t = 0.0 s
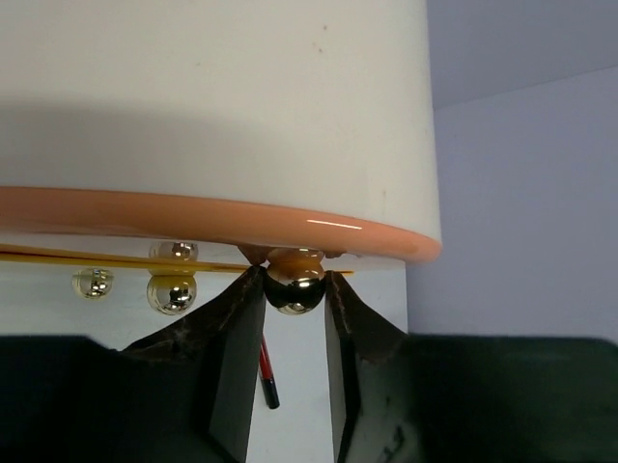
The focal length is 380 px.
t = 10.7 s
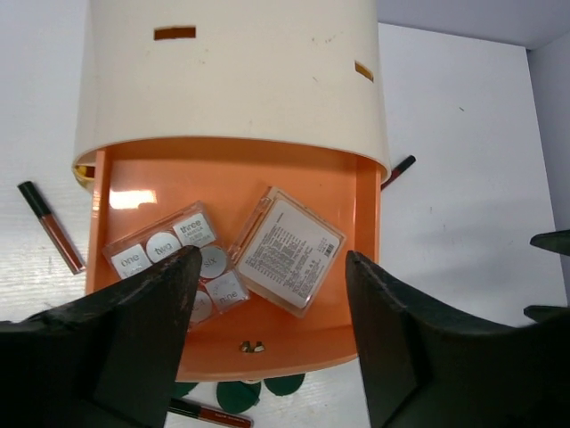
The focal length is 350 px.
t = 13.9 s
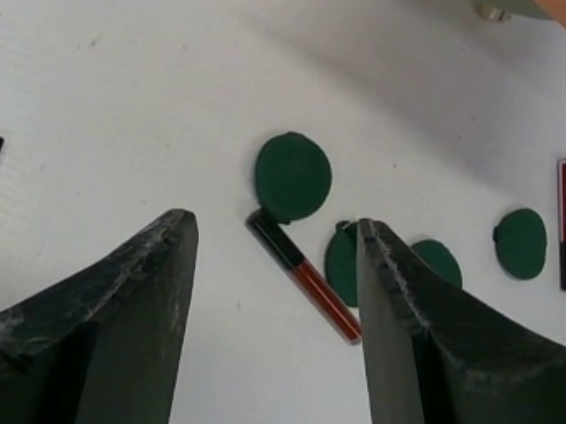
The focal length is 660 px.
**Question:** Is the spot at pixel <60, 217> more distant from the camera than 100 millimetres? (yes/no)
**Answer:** yes

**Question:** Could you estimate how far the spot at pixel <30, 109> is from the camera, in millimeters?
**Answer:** 321 millimetres

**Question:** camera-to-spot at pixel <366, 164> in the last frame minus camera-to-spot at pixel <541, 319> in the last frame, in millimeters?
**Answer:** -76 millimetres

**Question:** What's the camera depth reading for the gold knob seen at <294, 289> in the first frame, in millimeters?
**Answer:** 131 millimetres

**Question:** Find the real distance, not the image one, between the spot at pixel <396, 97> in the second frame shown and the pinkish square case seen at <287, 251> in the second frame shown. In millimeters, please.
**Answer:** 395 millimetres

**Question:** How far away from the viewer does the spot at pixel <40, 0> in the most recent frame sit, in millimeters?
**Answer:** 324 millimetres

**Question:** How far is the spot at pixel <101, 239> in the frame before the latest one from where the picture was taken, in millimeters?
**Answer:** 199 millimetres

